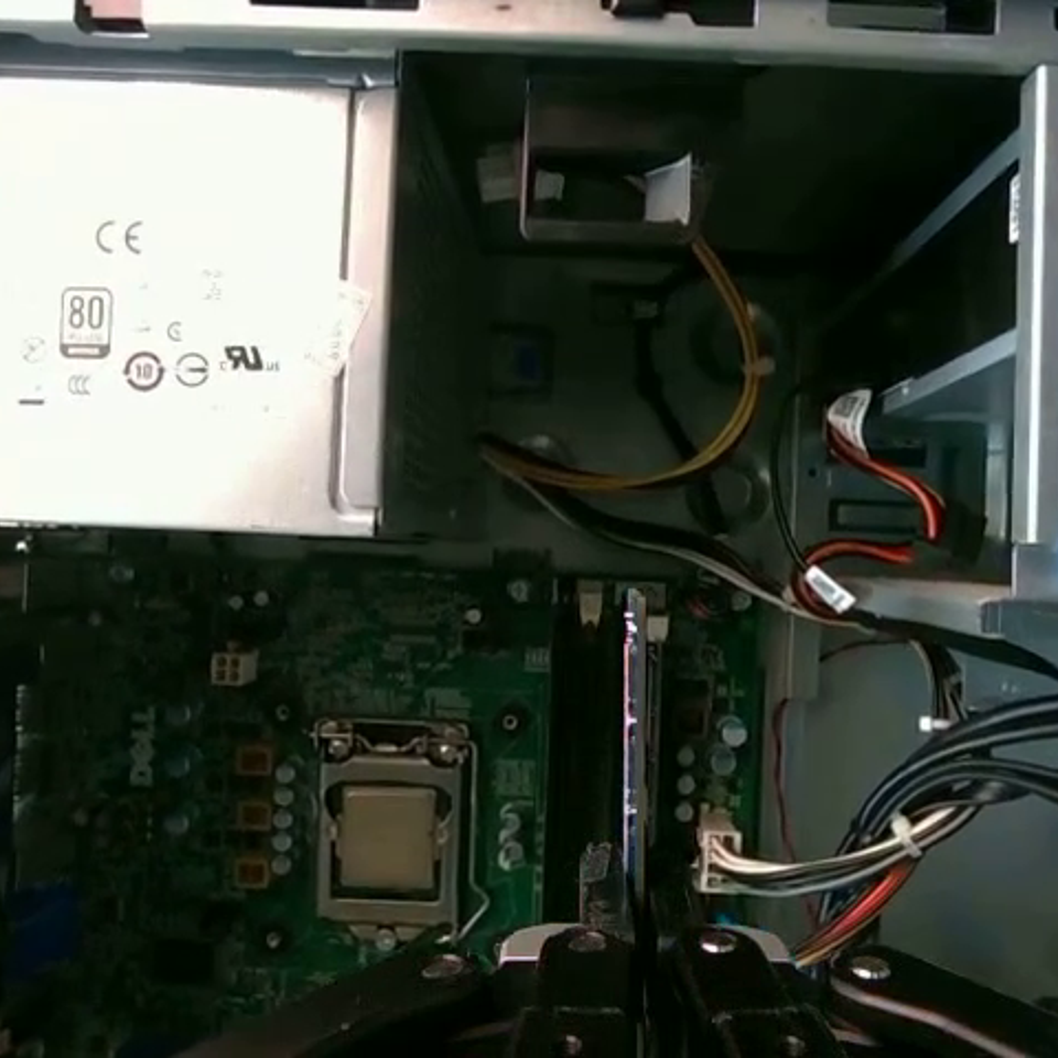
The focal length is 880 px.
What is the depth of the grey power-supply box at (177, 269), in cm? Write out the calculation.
Actual size ≈ 7.6 cm
Edge pixels: (168, 527), (185, 77)
Size in pixels = √((185 − 168)² + (527 − 77)²) = 450 px
Distance = focal length × actual size / size in pixels = 880 × 7.6 / 450 = 14.9 cm
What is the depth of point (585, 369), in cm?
29.9
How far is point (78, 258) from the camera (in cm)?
14.6
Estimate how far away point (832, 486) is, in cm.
29.1
